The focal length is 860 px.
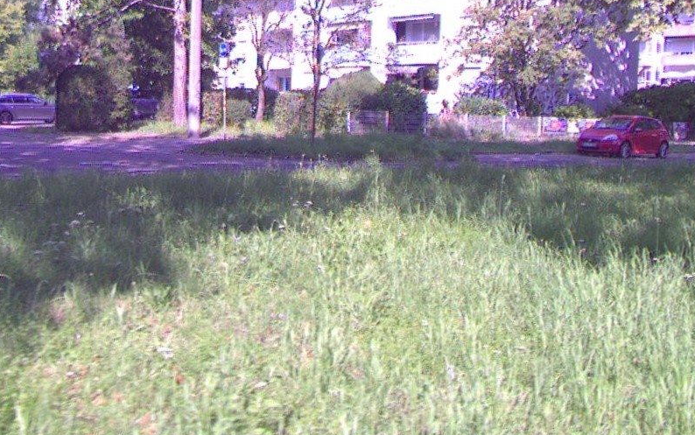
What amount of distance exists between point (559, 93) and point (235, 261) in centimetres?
4798

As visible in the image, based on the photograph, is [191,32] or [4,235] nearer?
[4,235]

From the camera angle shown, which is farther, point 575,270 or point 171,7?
point 171,7

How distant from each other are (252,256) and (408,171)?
6.58 metres

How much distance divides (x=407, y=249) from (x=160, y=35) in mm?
28735

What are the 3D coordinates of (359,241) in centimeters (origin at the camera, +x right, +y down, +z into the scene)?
(7, 17, 686)

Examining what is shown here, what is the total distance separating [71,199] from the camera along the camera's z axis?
759cm

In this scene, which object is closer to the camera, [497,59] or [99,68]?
[99,68]

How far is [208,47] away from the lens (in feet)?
103

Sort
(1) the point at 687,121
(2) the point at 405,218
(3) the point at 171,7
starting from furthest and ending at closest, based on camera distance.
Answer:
(1) the point at 687,121
(3) the point at 171,7
(2) the point at 405,218

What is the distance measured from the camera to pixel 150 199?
7.84 metres

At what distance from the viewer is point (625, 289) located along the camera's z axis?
5.40 metres

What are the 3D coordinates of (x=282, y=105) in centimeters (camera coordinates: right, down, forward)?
(-241, -395, 3196)

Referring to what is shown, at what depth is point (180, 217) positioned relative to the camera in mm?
6770

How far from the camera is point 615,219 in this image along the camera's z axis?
8.32 m

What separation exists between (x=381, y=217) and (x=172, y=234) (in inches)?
71.1

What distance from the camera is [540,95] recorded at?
50474mm

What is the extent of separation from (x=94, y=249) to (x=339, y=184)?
4.70 meters

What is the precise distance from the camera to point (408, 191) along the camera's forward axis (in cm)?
894

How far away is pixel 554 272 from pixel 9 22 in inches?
2892

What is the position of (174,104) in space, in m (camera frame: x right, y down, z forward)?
(-6.35, -3.94, 31.21)

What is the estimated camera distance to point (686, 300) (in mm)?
5450

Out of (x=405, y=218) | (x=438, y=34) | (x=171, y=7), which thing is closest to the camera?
(x=405, y=218)
